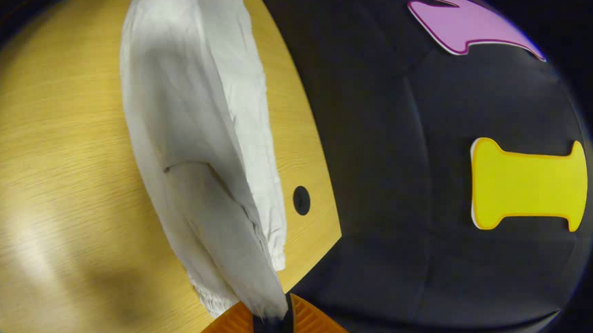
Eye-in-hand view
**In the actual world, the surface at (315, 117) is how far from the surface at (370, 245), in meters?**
0.35

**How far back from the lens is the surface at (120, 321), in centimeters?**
9

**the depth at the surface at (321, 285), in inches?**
18

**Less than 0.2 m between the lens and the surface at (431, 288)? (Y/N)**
N

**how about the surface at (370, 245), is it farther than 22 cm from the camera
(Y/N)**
Y

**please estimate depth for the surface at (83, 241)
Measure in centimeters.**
10

